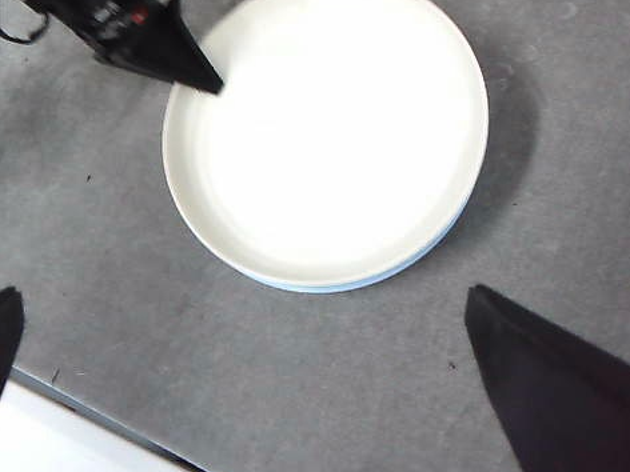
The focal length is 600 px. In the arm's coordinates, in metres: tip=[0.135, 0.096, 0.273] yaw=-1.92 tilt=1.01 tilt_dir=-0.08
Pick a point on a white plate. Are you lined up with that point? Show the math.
White plate: pixel (323, 172)
Spot straight below the gripper: (433, 462)
Offset right in the picture ~ -0.038 m
Offset up in the picture ~ 0.172 m
Picture right, in the arm's axes = (cos(yaw), sin(yaw)) = (cos(-1.92), sin(-1.92)) = (-0.342, -0.940)
Picture up, in the arm's axes = (-sin(yaw), cos(yaw)) = (0.940, -0.342)
Move = offset right * picture right + offset up * picture up = -0.038 * (-0.342, -0.940) + 0.172 * (0.940, -0.342) = (0.175, -0.023) m
Target = tip + move = (0.135, 0.096) + (0.175, -0.023) = (0.310, 0.073) m
Length of the move = sqrt(0.175**2 + (-0.023)**2) = 0.177 m
Lined up (within 0.02 m)? 0.177 >= 0.02, so no
